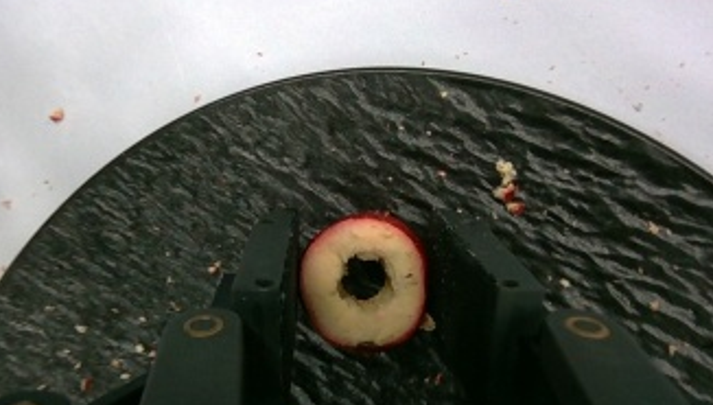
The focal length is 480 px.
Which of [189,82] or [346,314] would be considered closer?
[346,314]

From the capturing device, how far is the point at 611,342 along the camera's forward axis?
6.3 cm

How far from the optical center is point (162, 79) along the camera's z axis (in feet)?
0.483

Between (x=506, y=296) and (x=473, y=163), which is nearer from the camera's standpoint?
(x=506, y=296)

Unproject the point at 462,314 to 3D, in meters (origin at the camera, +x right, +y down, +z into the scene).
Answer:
(0.018, 0.019, 0.082)

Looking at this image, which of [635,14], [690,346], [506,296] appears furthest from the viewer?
[635,14]

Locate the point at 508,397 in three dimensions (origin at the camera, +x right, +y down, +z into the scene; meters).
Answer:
(0.023, 0.030, 0.074)

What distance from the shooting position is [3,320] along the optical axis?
0.365 ft

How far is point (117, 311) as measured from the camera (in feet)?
0.381

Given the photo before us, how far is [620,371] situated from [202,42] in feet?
0.462

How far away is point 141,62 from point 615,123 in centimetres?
13.6

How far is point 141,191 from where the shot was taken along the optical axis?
117 mm

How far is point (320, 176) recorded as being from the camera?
0.388ft

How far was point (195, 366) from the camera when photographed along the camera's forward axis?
0.057 m

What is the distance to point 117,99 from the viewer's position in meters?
0.147

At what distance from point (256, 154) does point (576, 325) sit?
81 millimetres

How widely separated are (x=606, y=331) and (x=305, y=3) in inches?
4.94
